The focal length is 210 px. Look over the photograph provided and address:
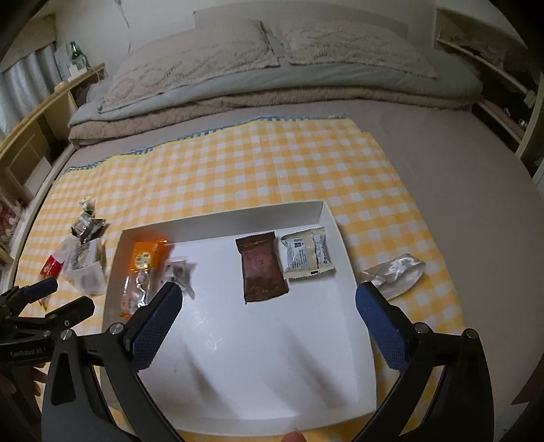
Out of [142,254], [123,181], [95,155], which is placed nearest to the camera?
[142,254]

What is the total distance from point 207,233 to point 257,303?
0.400 ft

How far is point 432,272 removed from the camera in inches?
8.85

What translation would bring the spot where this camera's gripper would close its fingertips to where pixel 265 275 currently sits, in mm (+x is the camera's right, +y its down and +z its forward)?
(-4, 29, 123)

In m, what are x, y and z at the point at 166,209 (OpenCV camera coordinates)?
(-0.182, -0.022, 0.346)

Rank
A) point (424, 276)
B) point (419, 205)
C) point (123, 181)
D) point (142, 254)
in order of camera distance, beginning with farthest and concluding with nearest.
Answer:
point (123, 181), point (419, 205), point (142, 254), point (424, 276)

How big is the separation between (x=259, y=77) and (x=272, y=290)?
0.61m

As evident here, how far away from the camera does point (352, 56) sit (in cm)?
52.6

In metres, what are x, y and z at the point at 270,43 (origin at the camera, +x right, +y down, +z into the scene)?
(0.010, -0.683, 0.585)

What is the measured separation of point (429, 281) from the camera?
21.9cm

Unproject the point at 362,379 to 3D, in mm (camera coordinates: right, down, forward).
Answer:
(100, 166, 156)

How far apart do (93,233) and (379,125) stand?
748 mm

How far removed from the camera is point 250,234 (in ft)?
0.97

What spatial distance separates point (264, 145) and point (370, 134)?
10.04 inches

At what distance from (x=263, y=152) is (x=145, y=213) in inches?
10.20

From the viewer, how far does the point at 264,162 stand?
0.39 meters

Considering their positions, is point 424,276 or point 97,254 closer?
point 424,276

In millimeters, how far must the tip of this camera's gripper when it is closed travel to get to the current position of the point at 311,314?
131

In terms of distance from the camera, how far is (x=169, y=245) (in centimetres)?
29.5

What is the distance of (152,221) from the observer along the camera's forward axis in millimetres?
334

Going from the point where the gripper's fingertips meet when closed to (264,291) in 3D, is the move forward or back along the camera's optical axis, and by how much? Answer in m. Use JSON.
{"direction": "forward", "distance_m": 0.115}

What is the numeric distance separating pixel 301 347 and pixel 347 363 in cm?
5.9

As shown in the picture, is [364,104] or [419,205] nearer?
[419,205]

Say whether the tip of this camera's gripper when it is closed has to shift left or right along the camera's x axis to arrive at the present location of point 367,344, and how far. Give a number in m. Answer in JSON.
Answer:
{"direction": "right", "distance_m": 0.096}

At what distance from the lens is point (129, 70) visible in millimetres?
527

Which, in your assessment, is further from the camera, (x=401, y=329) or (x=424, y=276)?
(x=424, y=276)

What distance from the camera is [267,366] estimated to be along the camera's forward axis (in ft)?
0.64
